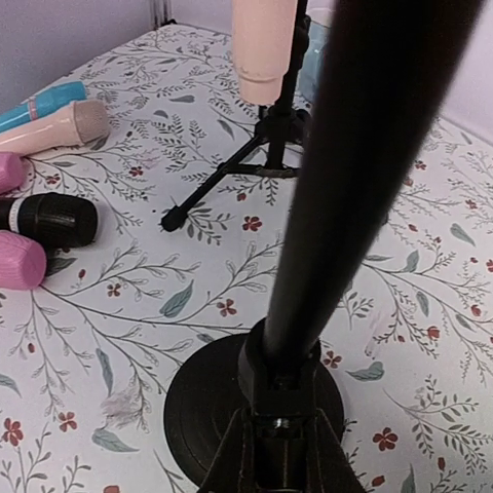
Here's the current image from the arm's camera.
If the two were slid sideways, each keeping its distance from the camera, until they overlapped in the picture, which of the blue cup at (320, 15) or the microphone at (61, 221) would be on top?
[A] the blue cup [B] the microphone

[B] the microphone

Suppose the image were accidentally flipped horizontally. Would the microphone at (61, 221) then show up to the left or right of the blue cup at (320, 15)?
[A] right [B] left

[A] right

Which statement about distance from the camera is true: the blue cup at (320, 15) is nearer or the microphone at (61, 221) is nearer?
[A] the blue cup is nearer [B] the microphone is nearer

[B] the microphone is nearer

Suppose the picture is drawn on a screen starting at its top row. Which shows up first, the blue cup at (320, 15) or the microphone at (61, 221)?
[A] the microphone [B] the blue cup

[B] the blue cup

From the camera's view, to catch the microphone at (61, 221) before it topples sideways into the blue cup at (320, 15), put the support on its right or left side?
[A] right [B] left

[A] right

